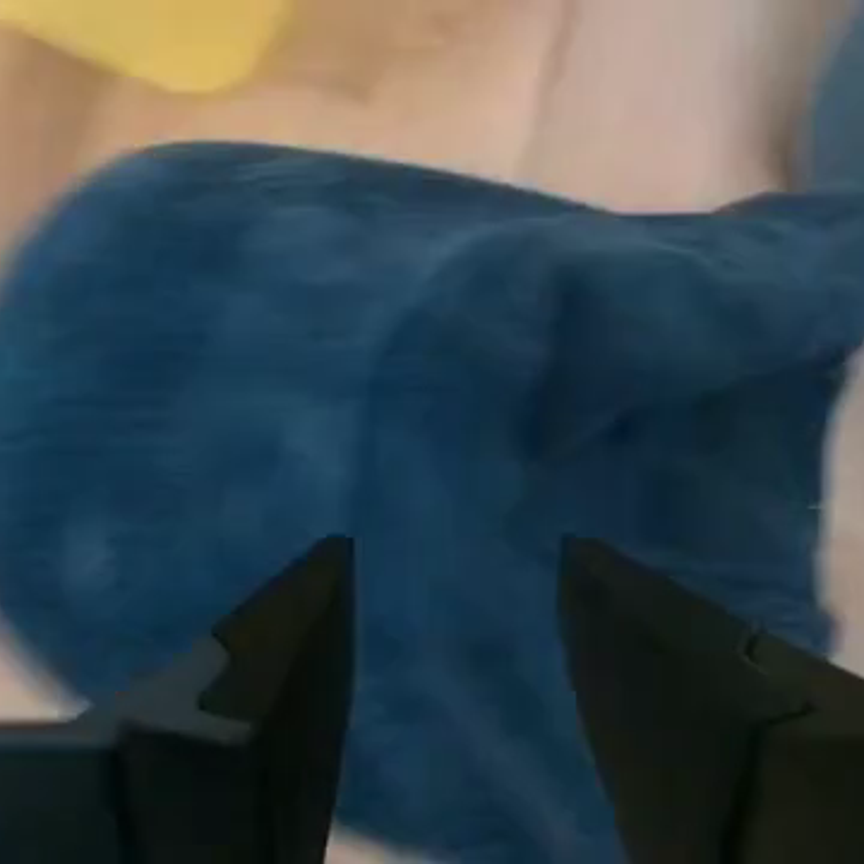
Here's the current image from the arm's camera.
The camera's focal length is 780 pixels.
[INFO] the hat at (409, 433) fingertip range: 0.048 m.
